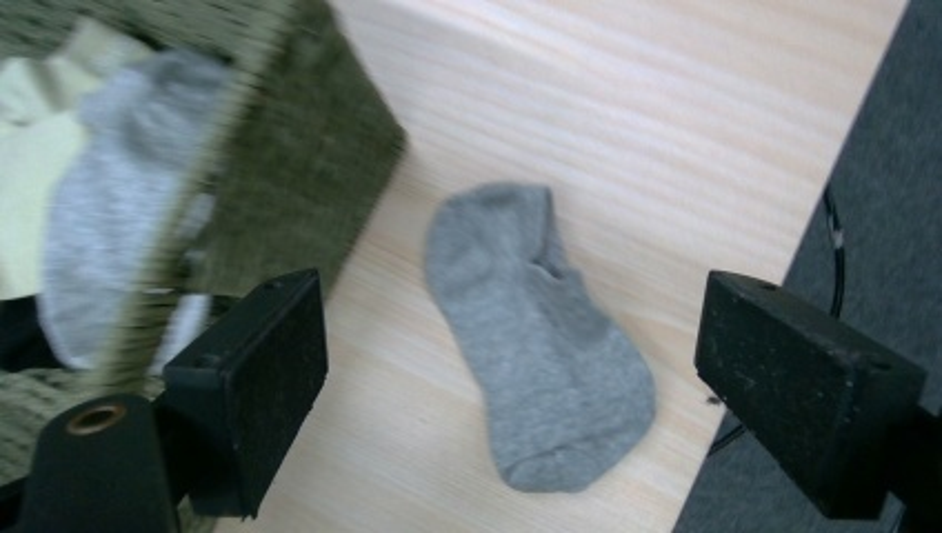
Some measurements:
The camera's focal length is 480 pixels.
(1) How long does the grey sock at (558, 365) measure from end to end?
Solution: 14.4 cm
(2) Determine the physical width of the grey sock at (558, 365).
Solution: 6.5 cm
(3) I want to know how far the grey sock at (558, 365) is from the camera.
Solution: 22.2 cm
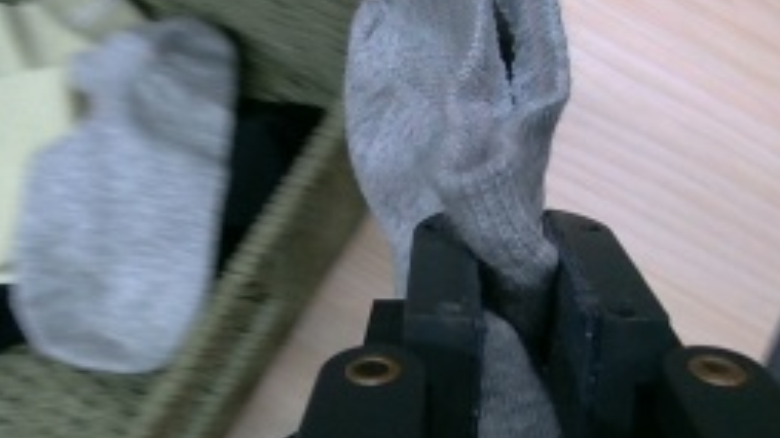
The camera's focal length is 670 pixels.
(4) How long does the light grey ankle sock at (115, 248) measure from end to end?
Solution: 13.4 cm
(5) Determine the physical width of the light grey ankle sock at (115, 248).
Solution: 6.8 cm
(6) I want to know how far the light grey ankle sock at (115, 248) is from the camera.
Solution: 24.7 cm
